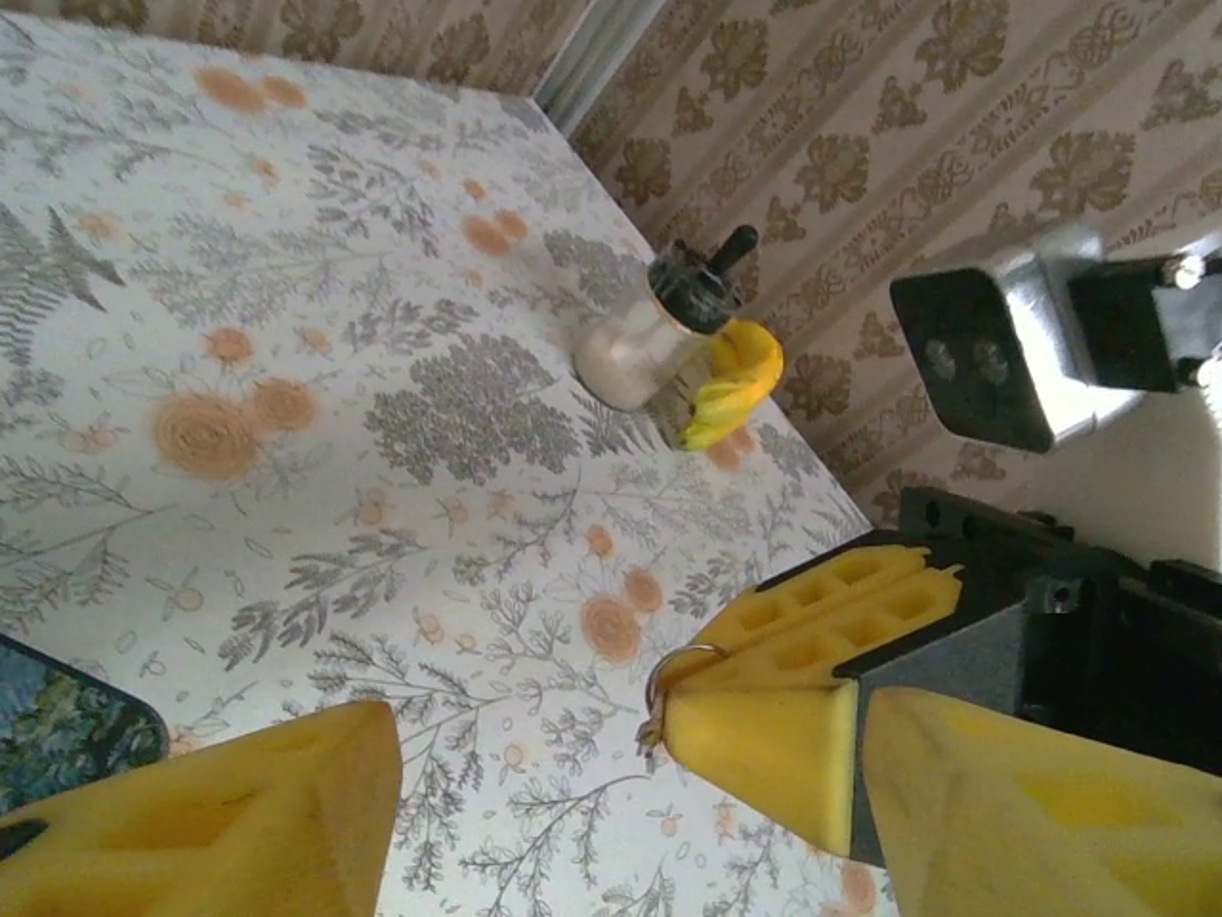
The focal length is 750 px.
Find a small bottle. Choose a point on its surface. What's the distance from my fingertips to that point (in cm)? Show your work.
Where the fingertips would meet: pixel (631, 731), depth ≈ 9.4 cm
Small bottle: pixel (673, 310), depth ≈ 46.6 cm
Ahead = object depth − fingertip depth = 46.6 − 9.4 = 37.2 cm
Right of the fingertips ≈ 3.3 cm
Down from the fingertips ≈ -12.8 cm
Total distance = √(ahead² + right² + down²) = √(37.2² + 3.3² + (-12.8)²) = 39.5 cm
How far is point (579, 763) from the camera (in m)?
0.348
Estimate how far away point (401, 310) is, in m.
0.448
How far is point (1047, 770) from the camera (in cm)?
7.0
